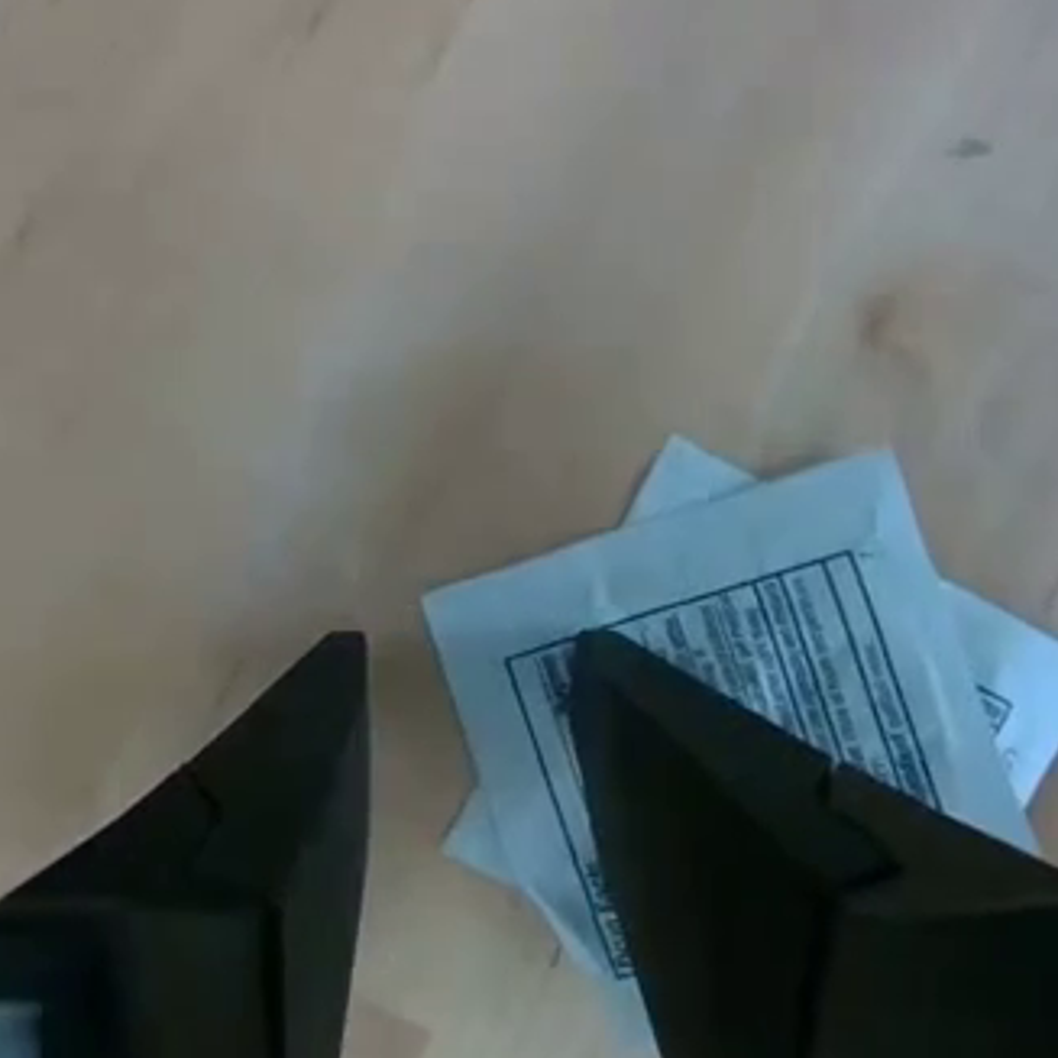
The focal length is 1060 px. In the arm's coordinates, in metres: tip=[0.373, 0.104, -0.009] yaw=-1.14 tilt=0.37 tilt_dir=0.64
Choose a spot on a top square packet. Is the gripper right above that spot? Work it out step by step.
Top square packet: pixel (509, 739)
Going straight down, the gripper lands at: (502, 694)
Offset right in the picture ≈ 0.001 m
Offset up in the picture ≈ -0.004 m
Picture right, in the arm's axes = (cos(yaw), sin(yaw)) = (cos(-1.14), sin(-1.14)) = (0.418, -0.909)
Picture up, in the arm's axes = (-sin(yaw), cos(yaw)) = (0.909, 0.418)
Move = offset right × picture right + offset up × picture up = 0.001 × (0.418, -0.909) + (-0.004) × (0.909, 0.418) = (-0.003, -0.003) m
New position = tip + move = (0.373, 0.104) + (-0.003, -0.003) = (0.370, 0.101) m
Distance to move = √((-0.003)² + (-0.003)²) = 0.004 m
Lined up (within 0.02 m)? 0.004 < 0.02, so yes
